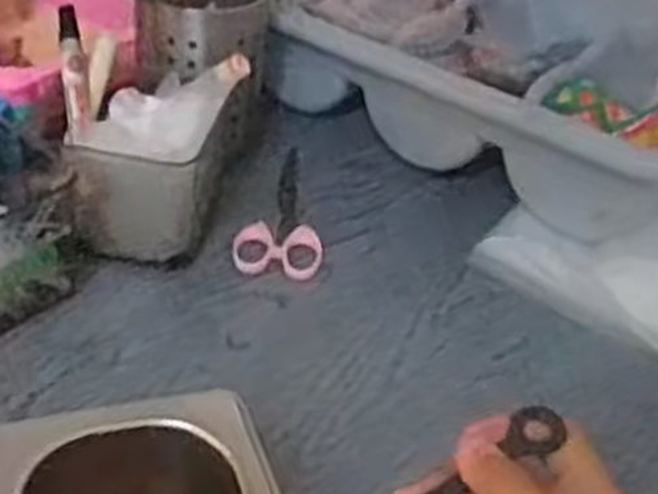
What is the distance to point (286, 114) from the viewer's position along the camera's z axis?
2.717 ft

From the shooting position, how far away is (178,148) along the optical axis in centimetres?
62.6

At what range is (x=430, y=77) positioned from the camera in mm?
703

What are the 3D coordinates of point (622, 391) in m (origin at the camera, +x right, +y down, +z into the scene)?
(0.171, 0.084, 0.629)

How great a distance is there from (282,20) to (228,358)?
27.2 centimetres

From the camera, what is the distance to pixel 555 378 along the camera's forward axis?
0.630 meters

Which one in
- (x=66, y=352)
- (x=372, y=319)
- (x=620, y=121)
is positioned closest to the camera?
(x=66, y=352)

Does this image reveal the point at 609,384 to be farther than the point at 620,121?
No

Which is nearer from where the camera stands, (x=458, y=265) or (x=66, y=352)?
(x=66, y=352)

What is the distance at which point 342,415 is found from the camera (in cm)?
59.4

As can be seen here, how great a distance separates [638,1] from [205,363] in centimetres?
45.2

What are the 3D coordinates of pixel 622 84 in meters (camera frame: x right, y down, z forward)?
(0.224, -0.125, 0.816)

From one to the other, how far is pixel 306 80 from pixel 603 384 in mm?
320

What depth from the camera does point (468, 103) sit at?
68.5 centimetres

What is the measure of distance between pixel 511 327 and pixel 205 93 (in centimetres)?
24.2

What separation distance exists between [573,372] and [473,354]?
59mm

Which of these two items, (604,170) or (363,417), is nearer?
(363,417)

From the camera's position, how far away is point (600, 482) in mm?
397

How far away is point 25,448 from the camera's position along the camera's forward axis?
1.342ft

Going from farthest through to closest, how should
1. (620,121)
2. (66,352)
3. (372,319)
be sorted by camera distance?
1. (620,121)
2. (372,319)
3. (66,352)

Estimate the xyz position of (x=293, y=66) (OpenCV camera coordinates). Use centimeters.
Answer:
(-2.7, -13.7, 80.1)

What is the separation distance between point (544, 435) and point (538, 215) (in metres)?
0.309

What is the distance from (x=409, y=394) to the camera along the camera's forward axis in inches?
24.17
